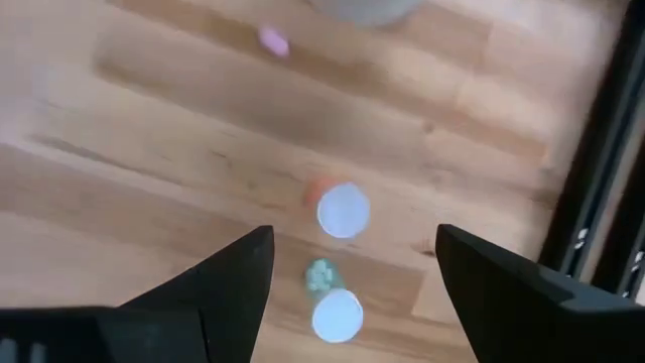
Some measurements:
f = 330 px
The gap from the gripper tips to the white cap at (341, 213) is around 0.095 meters.
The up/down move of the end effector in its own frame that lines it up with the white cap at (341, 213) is 0.035 meters down.
